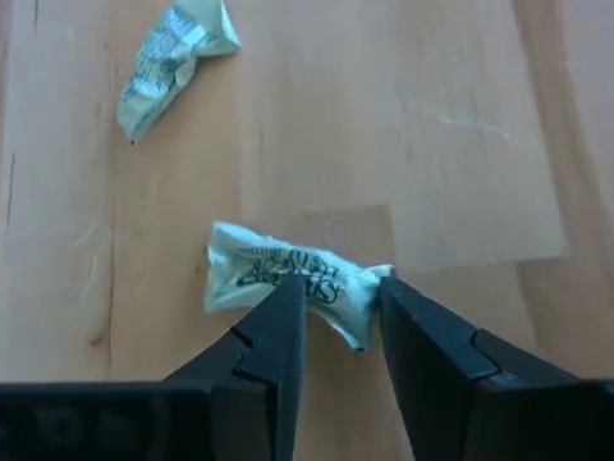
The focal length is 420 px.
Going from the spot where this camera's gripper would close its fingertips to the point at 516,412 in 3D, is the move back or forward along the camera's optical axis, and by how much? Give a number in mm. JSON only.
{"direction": "back", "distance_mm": 59}

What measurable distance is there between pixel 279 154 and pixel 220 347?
73 millimetres

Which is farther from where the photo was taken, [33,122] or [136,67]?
[33,122]

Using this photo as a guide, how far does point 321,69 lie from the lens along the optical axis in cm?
12.9

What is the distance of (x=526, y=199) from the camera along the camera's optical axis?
0.359 feet

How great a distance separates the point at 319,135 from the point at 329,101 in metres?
0.011

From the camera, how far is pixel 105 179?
5.45 inches

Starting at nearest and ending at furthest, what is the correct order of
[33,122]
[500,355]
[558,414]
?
1. [558,414]
2. [500,355]
3. [33,122]

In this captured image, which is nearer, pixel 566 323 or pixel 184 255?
pixel 566 323

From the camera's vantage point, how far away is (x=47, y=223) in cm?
14.0

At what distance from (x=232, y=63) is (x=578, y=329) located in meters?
0.126

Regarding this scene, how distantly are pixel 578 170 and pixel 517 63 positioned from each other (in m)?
0.035

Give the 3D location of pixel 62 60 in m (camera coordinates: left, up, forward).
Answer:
(0.090, 0.062, 0.152)

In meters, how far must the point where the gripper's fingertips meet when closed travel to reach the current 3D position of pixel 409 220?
0.027

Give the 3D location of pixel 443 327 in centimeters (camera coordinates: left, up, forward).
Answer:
(-2.5, -1.8, 7.7)

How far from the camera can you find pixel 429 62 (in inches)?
4.82

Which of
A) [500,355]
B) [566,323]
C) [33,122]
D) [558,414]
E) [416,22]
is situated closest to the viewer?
[558,414]

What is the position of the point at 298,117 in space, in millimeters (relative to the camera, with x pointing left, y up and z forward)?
(3, 35, 128)

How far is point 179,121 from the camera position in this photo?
0.448 feet

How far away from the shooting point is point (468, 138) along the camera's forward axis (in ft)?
0.379

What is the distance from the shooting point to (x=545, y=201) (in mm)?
108

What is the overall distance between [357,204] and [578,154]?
0.060 m

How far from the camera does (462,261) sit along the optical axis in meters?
0.110

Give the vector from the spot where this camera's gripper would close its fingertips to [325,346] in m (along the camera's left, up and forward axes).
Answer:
(0.006, -0.014, 0.005)

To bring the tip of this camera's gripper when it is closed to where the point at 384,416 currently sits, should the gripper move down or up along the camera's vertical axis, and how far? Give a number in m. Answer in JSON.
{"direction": "down", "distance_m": 0.030}

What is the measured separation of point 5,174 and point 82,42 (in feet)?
0.181

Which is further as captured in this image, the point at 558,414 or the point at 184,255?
the point at 184,255
